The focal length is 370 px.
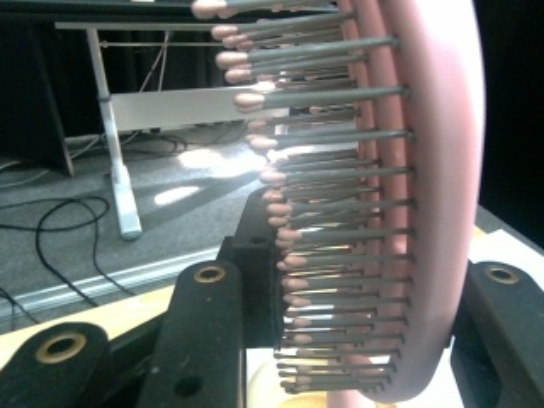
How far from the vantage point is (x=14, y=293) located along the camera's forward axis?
1.161 metres

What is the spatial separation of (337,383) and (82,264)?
1363 millimetres

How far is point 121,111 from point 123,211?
0.398 meters

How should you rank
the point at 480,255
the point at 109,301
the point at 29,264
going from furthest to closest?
the point at 29,264, the point at 109,301, the point at 480,255

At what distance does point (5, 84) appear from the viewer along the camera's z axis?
1.374 m

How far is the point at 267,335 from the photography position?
3.35 inches

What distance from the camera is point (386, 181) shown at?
6.3cm

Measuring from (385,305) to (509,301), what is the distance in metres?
0.022

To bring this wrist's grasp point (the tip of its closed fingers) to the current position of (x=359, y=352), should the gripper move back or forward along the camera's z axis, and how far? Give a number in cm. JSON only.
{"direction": "back", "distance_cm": 3.3}

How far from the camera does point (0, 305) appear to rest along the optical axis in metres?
1.125

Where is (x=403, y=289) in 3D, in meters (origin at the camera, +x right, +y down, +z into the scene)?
(0.025, 0.017, 0.069)

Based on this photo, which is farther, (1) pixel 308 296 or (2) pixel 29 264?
(2) pixel 29 264

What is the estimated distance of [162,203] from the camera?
1578 millimetres

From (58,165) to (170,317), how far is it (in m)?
1.670

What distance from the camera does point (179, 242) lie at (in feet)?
4.567

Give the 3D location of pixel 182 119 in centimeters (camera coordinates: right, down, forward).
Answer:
(-38.0, -36.3, 162.0)

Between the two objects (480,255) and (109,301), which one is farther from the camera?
(109,301)

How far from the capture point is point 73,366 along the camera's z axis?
5.5 cm

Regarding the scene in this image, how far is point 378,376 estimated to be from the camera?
81 millimetres

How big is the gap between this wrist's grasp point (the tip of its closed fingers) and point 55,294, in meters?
1.278

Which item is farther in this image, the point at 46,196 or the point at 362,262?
the point at 46,196

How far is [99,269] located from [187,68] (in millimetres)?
1025

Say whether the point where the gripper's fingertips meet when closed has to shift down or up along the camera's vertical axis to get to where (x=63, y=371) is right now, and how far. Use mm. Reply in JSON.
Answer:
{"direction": "down", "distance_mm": 16}

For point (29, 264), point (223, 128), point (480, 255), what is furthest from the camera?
point (223, 128)

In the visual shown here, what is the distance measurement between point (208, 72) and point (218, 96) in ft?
1.121

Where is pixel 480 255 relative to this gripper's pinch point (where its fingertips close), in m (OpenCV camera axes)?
(0.254, 0.060, 0.349)

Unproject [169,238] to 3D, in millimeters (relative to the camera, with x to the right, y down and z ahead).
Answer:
(-379, 129, 1404)
